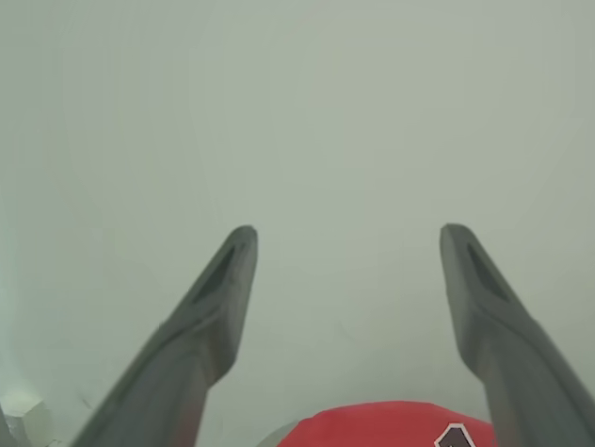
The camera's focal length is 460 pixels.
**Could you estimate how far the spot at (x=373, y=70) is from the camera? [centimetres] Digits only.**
49.4

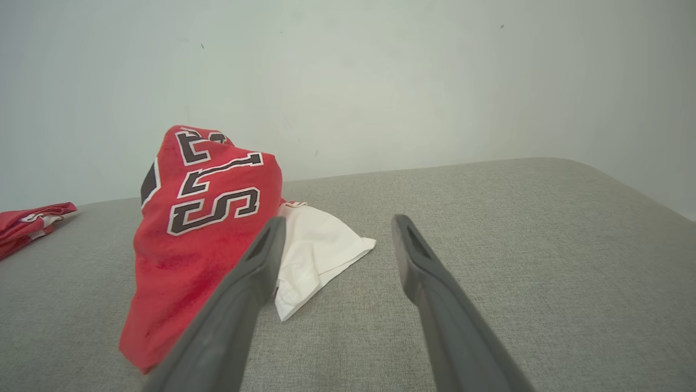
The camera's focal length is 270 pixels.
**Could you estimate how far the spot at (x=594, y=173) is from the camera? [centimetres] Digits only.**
39.4

